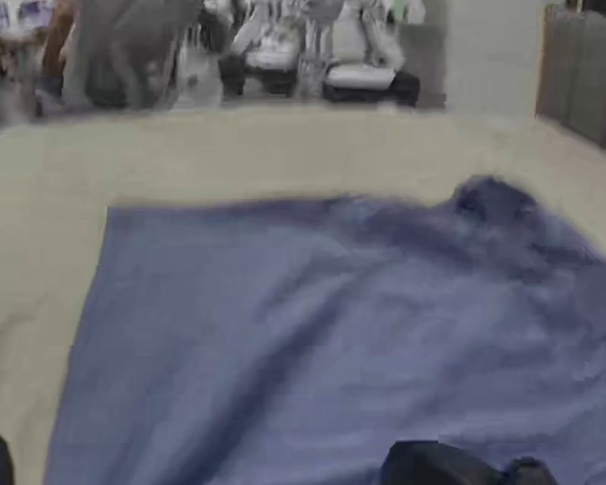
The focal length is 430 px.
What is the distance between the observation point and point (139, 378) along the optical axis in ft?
0.911

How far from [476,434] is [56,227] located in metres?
0.491

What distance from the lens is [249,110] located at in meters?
1.039

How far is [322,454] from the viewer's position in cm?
24.4

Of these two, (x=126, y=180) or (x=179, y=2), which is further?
(x=179, y=2)

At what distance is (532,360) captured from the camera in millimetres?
331

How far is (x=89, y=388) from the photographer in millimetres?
264

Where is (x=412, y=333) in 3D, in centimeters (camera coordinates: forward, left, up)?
(35.0, -9.2, -7.3)

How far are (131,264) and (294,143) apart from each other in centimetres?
48.5

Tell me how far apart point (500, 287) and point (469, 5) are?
10.510 ft

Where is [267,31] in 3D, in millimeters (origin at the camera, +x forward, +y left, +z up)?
(3687, 245, 1924)

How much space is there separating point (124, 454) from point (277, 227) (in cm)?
31.0

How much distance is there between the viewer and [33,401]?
24.7 centimetres

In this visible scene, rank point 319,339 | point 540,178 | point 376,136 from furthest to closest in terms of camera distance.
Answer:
point 376,136
point 540,178
point 319,339

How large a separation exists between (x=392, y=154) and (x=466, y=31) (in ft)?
9.171

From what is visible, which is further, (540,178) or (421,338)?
(540,178)

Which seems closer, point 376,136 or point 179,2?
point 376,136

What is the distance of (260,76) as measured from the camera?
3613mm

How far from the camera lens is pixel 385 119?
3.453 ft

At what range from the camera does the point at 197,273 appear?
0.396 m

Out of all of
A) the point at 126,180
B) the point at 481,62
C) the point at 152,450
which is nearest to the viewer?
the point at 152,450

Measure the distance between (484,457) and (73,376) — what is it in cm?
28.9

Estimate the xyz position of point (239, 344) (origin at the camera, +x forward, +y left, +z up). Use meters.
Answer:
(0.316, 0.046, -0.076)
